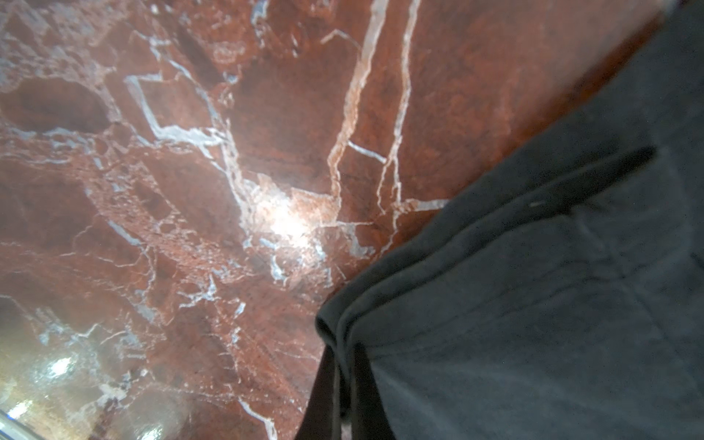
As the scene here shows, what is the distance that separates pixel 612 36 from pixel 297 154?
0.283 feet

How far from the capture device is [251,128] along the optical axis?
77mm

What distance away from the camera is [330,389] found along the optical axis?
71mm

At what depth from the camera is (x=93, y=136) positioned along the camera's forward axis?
8.3 centimetres

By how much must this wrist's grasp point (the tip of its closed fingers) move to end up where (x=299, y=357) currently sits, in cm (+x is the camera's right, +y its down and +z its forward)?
(-2.1, 0.3, 0.9)

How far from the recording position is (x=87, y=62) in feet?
0.25

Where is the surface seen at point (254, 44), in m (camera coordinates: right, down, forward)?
(-0.027, -0.046, 0.070)

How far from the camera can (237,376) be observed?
4.35 inches

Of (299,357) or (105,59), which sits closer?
(105,59)

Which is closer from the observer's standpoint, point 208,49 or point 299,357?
point 208,49

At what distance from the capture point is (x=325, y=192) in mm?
80

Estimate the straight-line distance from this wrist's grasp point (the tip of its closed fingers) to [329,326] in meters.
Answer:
0.01

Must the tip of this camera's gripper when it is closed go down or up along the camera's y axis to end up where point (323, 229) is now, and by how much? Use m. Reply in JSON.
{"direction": "up", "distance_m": 0.048}

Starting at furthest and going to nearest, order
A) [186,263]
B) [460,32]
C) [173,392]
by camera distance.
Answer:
1. [173,392]
2. [186,263]
3. [460,32]

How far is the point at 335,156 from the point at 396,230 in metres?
0.03

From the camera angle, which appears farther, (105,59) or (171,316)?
(171,316)

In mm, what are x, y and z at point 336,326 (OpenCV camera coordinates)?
(-6, 39, 95)

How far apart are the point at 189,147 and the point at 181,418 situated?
128mm

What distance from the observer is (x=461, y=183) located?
7.5cm

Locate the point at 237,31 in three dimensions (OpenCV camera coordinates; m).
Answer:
(-0.032, -0.049, 0.069)

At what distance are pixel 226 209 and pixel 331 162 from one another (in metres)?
0.04

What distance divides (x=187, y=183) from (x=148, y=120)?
0.02 m

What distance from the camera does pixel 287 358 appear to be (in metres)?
0.10

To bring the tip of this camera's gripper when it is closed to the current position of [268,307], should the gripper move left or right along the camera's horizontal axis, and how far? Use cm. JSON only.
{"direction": "left", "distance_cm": 3.1}

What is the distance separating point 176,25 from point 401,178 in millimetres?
77

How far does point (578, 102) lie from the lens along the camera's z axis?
0.07m

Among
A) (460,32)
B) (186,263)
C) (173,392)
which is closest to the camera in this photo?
(460,32)
